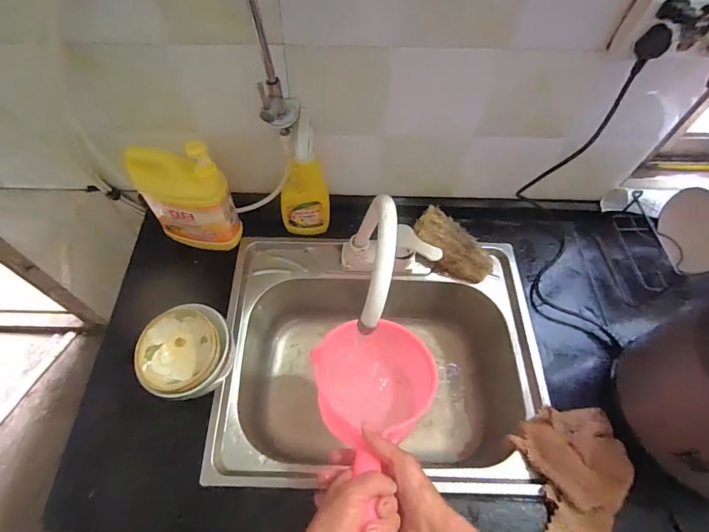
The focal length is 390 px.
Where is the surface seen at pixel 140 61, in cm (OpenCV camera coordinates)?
(-30.0, -28.6, 51.5)

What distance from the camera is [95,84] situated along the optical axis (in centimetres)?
53.0

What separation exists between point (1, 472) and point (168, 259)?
104.0cm

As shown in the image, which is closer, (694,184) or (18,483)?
(694,184)

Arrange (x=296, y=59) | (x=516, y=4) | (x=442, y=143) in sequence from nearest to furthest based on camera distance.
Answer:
(x=516, y=4) → (x=296, y=59) → (x=442, y=143)

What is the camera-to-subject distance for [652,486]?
1144 mm

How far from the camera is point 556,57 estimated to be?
0.518 m

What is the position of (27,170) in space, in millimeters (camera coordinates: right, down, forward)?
(-1014, -298, 1135)

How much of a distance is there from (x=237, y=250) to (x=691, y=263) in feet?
2.504

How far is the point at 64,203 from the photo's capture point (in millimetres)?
1333

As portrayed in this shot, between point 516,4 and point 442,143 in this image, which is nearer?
point 516,4

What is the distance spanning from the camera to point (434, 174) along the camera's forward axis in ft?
2.248

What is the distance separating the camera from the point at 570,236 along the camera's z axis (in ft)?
2.543

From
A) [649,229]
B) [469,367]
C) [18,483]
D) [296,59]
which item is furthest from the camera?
[18,483]

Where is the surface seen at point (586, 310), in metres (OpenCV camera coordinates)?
(0.408, 0.076, 0.714)

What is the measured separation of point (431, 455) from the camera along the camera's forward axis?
75.0cm

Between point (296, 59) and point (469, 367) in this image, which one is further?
point (469, 367)

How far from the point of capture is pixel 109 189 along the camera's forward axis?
70.9 cm

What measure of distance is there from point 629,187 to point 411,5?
20.52 inches

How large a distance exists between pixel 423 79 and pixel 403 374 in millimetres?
432

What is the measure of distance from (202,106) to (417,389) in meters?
0.544

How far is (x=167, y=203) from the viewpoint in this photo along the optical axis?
0.602 m

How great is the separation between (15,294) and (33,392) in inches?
19.17
